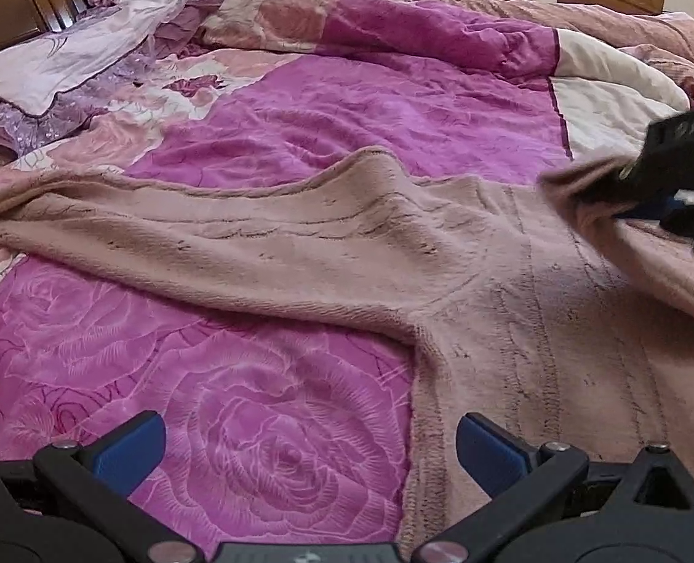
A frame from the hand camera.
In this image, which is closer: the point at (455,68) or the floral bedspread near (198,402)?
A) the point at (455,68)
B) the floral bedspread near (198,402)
B

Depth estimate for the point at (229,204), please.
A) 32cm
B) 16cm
A

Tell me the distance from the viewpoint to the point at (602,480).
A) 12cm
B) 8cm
B

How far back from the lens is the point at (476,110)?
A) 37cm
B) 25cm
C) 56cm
C

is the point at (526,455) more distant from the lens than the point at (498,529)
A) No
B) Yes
B

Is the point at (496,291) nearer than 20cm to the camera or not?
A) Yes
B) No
B

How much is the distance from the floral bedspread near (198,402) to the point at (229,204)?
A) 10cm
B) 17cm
B

